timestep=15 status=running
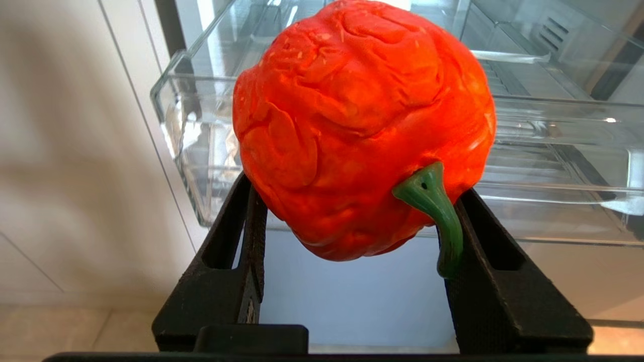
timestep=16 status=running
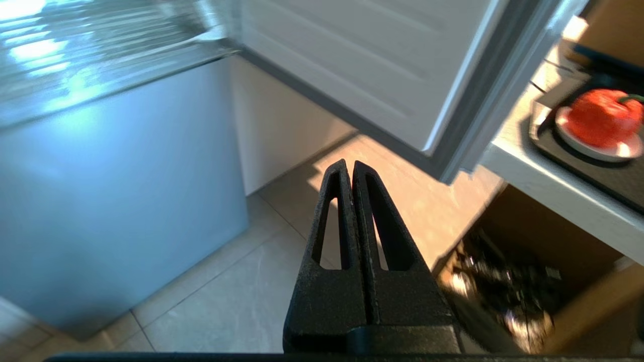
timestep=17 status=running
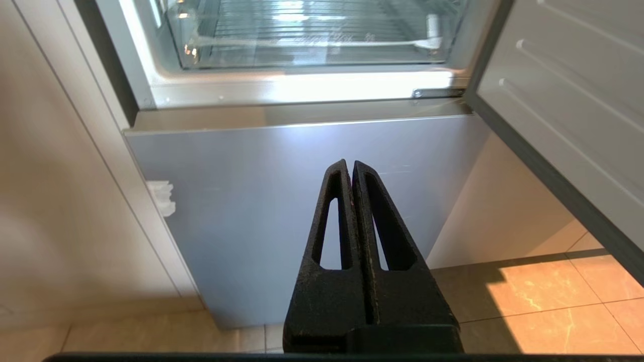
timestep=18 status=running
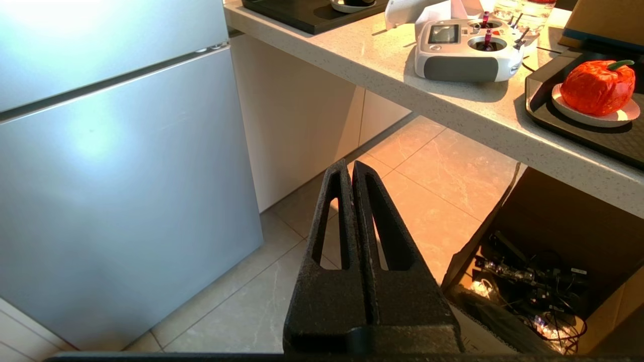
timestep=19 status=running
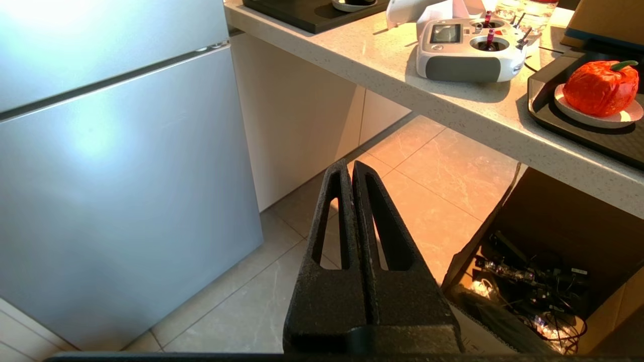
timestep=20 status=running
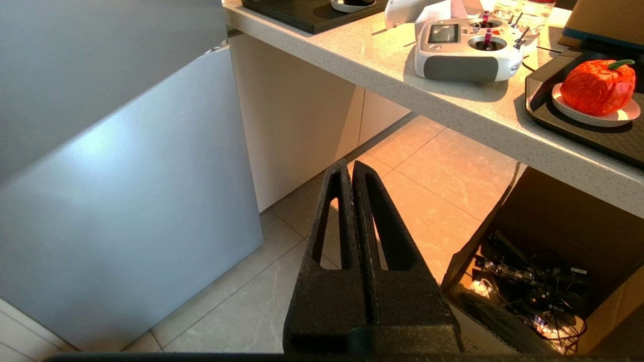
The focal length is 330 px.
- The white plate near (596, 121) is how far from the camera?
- 43.0 centimeters
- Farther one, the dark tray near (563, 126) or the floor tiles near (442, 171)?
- the floor tiles
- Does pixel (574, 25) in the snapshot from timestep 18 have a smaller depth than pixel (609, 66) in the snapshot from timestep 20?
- nope
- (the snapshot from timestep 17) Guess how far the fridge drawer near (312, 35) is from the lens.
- 55.6 centimeters
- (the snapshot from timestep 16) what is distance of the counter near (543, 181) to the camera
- 42.1 centimeters
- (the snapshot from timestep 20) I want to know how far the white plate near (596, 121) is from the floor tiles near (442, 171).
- 112.9 centimeters
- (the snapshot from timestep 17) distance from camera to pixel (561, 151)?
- 37.5 centimeters
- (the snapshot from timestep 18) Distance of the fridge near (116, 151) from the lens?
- 66.2 centimeters
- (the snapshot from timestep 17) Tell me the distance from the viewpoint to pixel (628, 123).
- 31.1 centimeters
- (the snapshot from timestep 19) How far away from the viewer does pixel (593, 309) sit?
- 108.6 centimeters
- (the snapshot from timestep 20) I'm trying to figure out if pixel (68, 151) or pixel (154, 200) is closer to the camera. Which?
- pixel (68, 151)
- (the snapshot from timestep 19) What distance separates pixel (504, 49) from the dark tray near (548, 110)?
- 10.9 centimeters
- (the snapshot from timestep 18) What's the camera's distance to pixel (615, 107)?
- 43.8 centimeters
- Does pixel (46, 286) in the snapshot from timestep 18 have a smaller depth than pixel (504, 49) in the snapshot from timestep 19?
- nope
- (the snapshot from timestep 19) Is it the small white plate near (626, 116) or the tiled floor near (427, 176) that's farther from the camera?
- the tiled floor
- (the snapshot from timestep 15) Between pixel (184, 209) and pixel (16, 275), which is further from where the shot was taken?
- pixel (16, 275)
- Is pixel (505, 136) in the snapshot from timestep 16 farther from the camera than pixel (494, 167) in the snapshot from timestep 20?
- nope
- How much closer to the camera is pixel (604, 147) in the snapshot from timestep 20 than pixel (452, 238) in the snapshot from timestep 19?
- 89.1 centimeters
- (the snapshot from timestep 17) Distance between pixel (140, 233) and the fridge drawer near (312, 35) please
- 59.9 centimeters
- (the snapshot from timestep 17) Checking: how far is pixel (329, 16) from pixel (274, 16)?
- 9.4 centimeters
